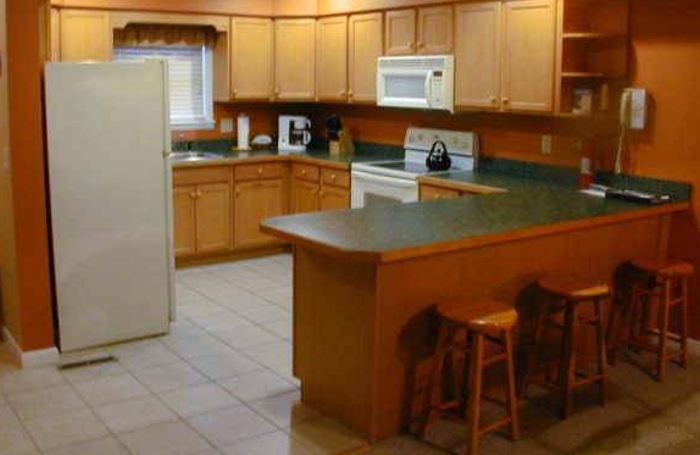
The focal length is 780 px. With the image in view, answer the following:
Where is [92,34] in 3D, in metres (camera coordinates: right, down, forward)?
(-1.96, -1.46, 5.74)

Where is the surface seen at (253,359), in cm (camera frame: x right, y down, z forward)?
(-53, 72, 425)

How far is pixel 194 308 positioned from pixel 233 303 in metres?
0.28

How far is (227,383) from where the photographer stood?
3.91m

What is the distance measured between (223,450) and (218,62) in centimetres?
419

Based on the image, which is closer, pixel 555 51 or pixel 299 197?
pixel 555 51

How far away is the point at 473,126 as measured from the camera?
18.9 feet

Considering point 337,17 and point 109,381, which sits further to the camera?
point 337,17

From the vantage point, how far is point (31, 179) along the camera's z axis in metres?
3.99

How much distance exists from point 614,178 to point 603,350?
1387 millimetres

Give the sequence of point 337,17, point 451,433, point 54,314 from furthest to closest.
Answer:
point 337,17, point 54,314, point 451,433

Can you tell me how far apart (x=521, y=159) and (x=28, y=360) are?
3.41 meters

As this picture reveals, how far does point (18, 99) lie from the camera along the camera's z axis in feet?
12.8

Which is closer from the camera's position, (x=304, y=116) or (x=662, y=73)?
(x=662, y=73)

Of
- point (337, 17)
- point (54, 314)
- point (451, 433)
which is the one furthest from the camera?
point (337, 17)

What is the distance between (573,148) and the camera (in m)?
5.07

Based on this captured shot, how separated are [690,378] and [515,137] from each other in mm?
2023

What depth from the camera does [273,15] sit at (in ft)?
21.7

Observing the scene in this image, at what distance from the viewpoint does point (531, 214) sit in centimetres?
392

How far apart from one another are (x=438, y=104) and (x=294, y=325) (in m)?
2.43

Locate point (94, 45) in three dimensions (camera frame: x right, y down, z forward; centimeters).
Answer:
(-194, -138, 575)

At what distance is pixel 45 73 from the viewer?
3.94 metres

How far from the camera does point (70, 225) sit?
13.6 ft
